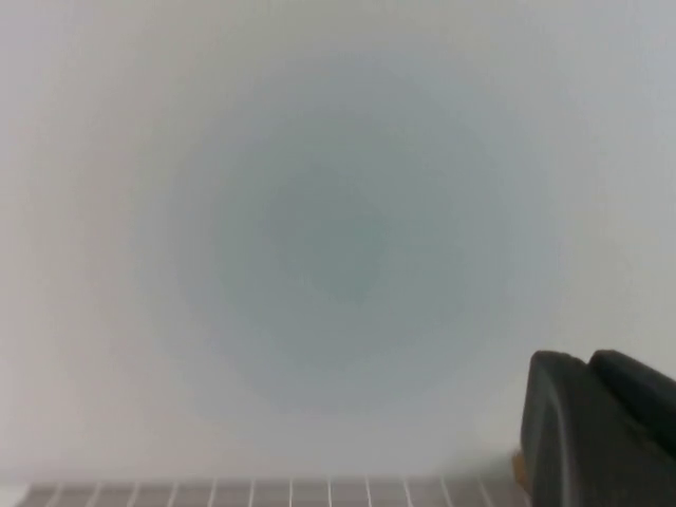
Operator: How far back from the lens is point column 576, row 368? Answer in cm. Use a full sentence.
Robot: The z-distance from the camera to point column 576, row 368 is 9.6 cm.
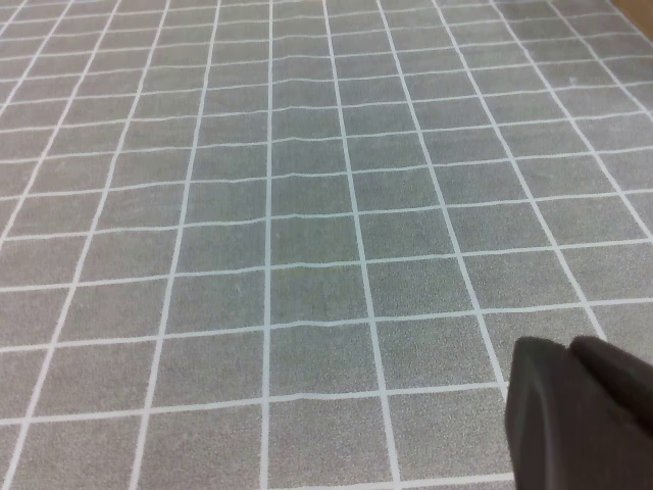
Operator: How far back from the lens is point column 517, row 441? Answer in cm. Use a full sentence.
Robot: The z-distance from the camera to point column 517, row 441 is 10.7 cm.
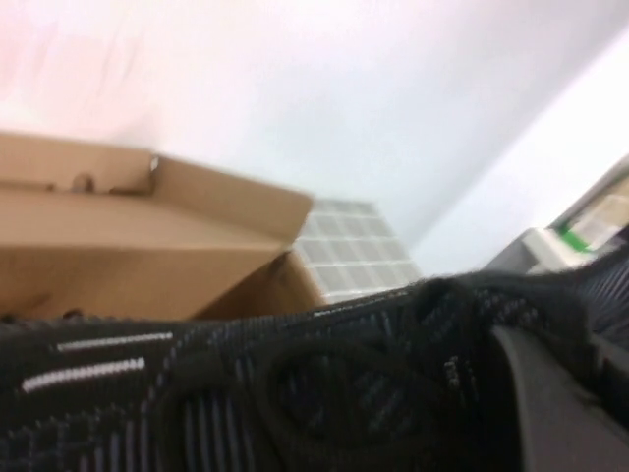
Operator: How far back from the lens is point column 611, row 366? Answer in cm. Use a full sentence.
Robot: The z-distance from the camera to point column 611, row 366 is 8.8 cm.
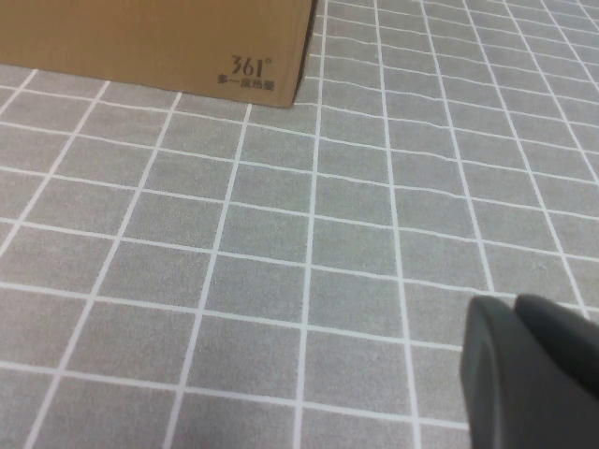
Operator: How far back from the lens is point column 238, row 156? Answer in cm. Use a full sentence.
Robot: The z-distance from the camera to point column 238, row 156 is 34.1 cm.
